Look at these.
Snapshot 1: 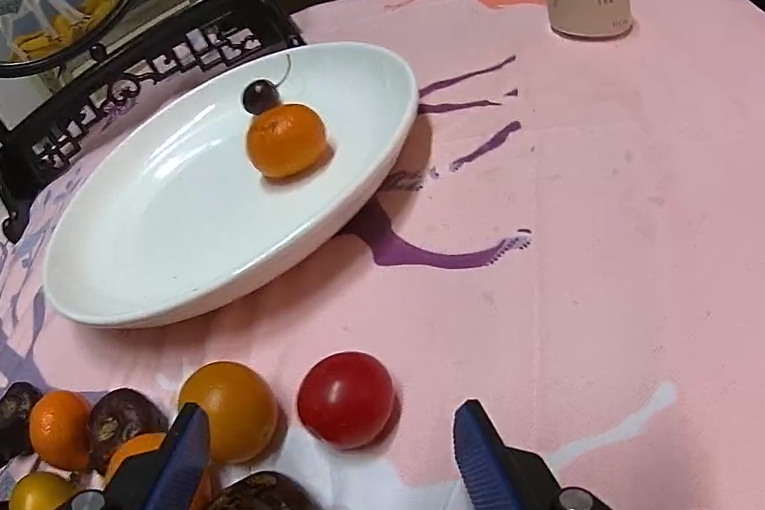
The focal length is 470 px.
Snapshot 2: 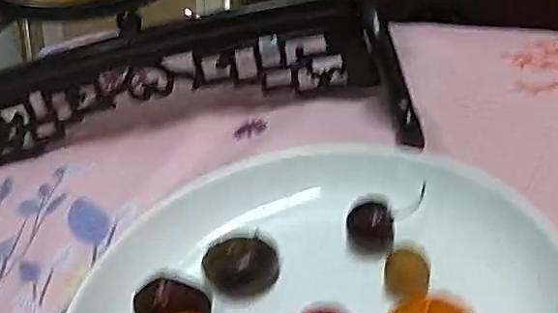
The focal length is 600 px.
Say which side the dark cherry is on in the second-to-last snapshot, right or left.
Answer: Left
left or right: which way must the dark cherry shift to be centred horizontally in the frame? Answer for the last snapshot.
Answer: Left
